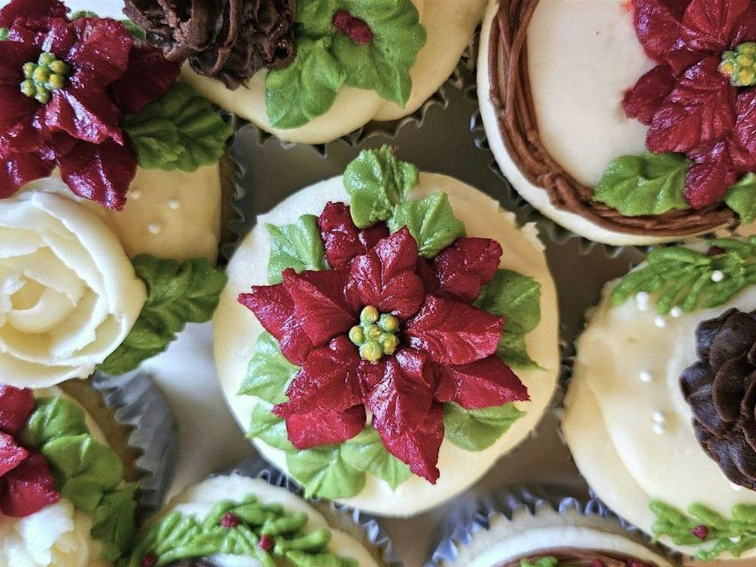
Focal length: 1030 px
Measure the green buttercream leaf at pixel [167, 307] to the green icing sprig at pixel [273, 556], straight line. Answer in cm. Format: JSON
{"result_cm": 6.0}

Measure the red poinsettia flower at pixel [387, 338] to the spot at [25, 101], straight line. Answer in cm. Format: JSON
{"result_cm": 8.7}

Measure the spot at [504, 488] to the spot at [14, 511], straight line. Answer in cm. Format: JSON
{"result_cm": 12.5}

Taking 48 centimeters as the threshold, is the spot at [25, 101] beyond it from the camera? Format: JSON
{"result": false}

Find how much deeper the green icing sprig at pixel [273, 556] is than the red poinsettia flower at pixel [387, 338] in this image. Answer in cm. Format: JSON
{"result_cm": 3.7}

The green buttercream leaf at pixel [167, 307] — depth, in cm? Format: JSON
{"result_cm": 22.9}

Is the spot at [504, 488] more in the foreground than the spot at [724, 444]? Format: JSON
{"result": false}

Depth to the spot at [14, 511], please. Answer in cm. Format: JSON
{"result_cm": 21.7}

